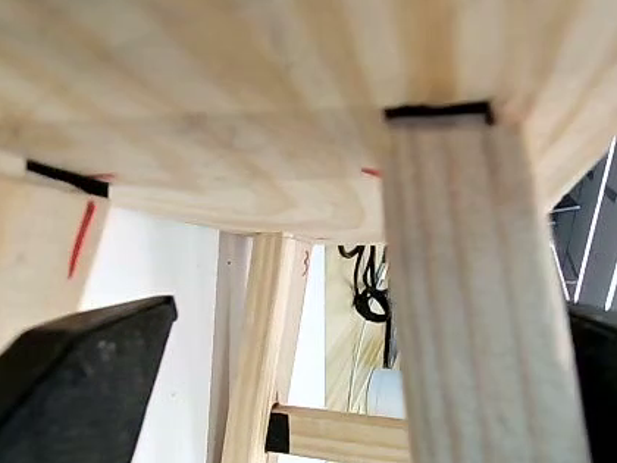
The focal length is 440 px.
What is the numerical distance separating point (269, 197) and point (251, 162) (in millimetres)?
33

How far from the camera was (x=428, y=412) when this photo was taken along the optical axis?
0.054m

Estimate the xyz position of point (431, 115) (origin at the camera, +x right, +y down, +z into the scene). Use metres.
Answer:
(0.017, -0.016, 0.063)

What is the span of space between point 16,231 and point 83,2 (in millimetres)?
81

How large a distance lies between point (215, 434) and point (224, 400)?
18 millimetres

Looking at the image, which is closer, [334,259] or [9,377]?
[9,377]

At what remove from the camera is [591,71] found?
5.0 cm

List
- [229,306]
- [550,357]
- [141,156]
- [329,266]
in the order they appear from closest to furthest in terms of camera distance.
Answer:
[550,357]
[141,156]
[229,306]
[329,266]

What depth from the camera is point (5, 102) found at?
0.076 m

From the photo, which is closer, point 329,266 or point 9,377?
point 9,377

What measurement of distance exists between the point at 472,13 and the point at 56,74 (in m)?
0.052

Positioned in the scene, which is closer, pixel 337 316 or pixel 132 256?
pixel 132 256

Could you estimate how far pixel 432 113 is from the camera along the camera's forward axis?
0.063m

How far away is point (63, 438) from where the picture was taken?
0.065m

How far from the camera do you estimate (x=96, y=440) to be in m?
0.072

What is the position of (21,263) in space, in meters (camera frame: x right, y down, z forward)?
(-0.068, 0.008, 0.112)

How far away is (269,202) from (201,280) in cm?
8.4

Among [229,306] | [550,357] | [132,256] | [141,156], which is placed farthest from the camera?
[229,306]

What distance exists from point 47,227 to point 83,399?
0.062 metres

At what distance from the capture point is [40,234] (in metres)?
0.116

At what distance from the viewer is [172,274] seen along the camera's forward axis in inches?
7.24

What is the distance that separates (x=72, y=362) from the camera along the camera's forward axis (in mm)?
67

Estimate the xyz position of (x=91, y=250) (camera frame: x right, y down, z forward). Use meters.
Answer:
(-0.059, 0.006, 0.129)
